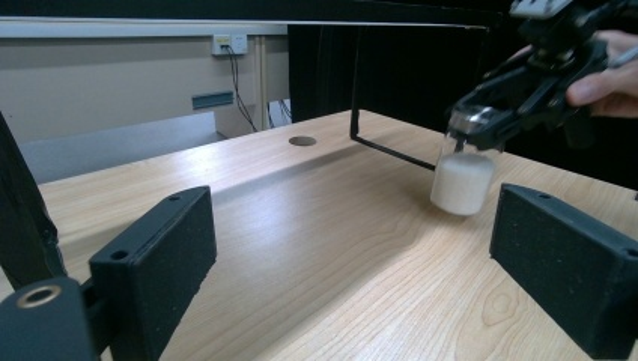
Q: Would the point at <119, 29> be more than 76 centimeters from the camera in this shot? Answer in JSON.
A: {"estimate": true}
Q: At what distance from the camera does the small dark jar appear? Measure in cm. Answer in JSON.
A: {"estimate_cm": null}
